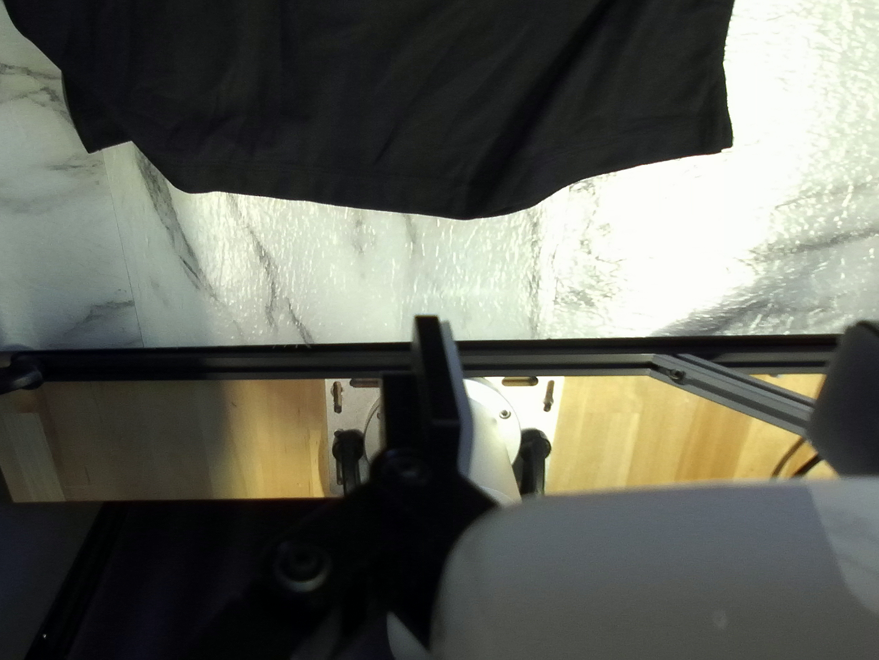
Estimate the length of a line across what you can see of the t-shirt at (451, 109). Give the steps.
Physical span ≈ 40.2 cm
Edges: (69, 109), (727, 109)
Span in the image = 727 - 69 = 658 px
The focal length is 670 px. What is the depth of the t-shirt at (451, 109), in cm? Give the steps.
Distance = focal length · physical span / span in the image = 670 · 40.2 / 658 = 40.9 cm
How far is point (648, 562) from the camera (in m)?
0.073
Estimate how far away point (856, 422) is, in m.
0.138
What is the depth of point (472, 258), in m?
0.470
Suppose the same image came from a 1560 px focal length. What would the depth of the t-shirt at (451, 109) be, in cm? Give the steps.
Distance = focal length · physical span / span in the image = 1560 · 40.2 / 658 = 95.3 cm
